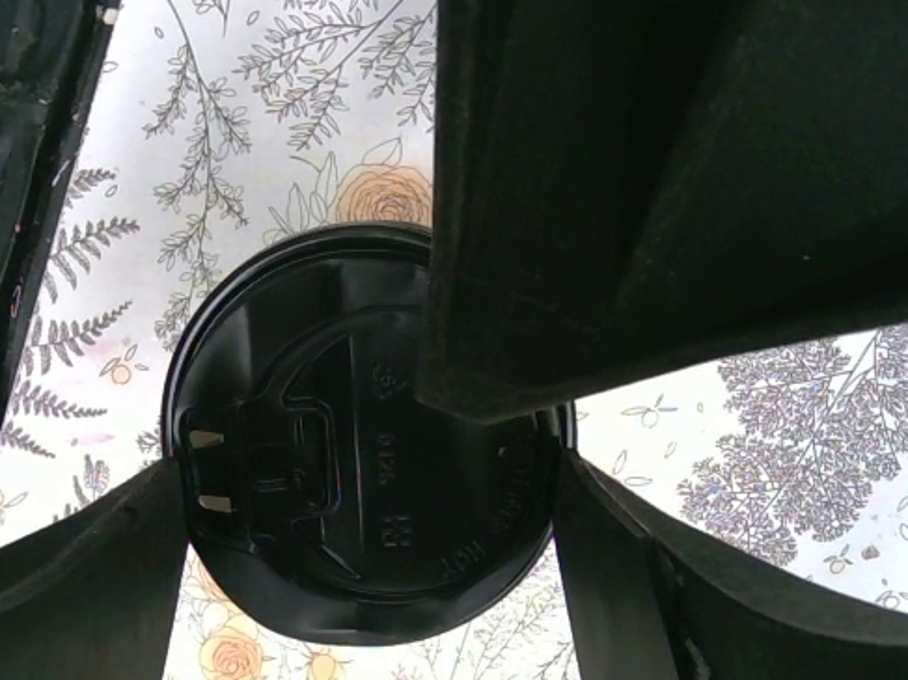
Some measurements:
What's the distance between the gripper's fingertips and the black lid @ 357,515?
0.009 metres
